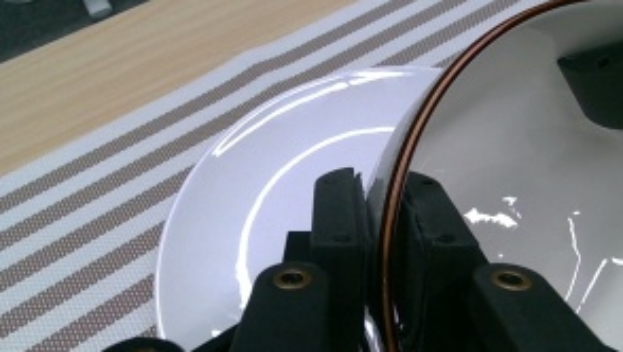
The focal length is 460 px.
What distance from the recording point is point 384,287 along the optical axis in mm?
74

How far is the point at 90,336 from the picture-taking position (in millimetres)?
192

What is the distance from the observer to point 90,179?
245mm

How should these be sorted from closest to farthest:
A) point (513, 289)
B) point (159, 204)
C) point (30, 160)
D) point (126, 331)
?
point (513, 289) < point (126, 331) < point (159, 204) < point (30, 160)

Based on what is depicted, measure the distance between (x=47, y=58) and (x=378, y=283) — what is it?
32.1 centimetres

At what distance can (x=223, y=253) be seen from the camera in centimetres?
19.6

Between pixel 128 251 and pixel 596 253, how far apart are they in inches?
7.44

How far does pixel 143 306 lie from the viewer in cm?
19.7

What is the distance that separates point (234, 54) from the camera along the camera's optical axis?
0.297 meters

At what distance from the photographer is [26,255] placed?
221 millimetres

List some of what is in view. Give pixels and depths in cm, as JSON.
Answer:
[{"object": "striped placemat", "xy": [45, 251], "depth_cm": 22.1}, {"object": "white plate", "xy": [257, 219], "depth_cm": 20.7}]

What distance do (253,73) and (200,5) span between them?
9.3cm

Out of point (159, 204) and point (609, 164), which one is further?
point (159, 204)

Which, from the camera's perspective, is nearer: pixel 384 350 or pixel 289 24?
pixel 384 350

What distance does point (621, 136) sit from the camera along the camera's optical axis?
0.400 ft

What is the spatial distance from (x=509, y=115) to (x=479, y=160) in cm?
1.6

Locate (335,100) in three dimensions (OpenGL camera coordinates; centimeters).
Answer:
(1.3, 3.9, -23.8)

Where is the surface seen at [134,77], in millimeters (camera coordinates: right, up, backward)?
(-110, 61, -294)
